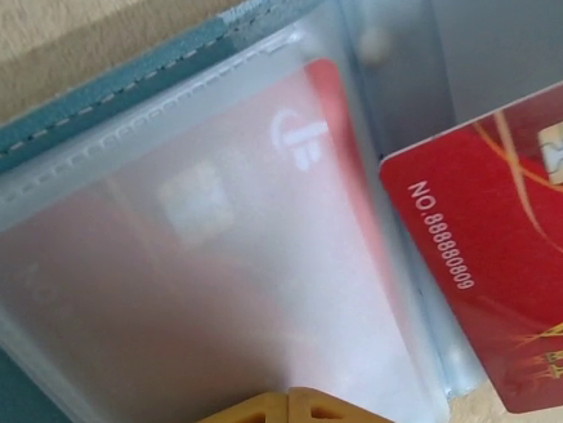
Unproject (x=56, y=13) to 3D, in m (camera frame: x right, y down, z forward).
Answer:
(-0.028, -0.025, 0.064)

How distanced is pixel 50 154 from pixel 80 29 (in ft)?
0.055

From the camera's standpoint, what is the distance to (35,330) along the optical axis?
6.8 cm

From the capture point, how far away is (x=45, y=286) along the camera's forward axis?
0.219 feet

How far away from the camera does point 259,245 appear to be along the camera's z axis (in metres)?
0.079

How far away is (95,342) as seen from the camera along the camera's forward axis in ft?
0.238

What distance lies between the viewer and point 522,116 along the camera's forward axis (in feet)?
0.230

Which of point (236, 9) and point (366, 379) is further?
point (366, 379)

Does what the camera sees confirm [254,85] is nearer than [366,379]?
Yes

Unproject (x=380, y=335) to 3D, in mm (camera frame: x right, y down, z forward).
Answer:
(20, 25, 98)

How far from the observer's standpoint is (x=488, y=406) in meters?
0.139

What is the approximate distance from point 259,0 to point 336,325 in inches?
2.23

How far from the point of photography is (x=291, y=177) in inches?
3.07

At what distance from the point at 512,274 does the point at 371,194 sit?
2.9 cm

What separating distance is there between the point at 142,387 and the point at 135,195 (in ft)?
0.105

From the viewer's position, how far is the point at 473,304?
0.094 m
